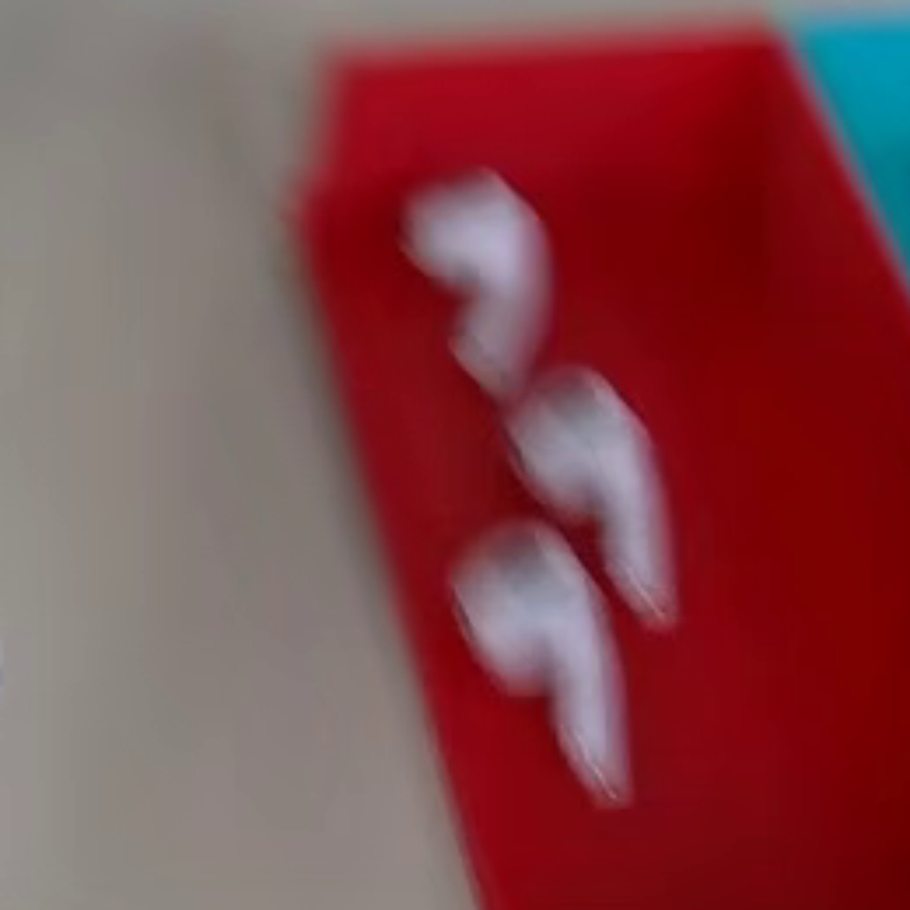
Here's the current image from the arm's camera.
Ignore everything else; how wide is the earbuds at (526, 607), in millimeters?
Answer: From the image, the width of the earbuds at (526, 607) is estimated at 18 millimeters.
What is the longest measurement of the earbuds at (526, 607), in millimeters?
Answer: The longest visible dimension of the earbuds at (526, 607) is 45 millimeters.
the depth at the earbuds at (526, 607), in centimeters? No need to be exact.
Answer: In this image, the depth of the earbuds at (526, 607) is roughly 22 centimeters.
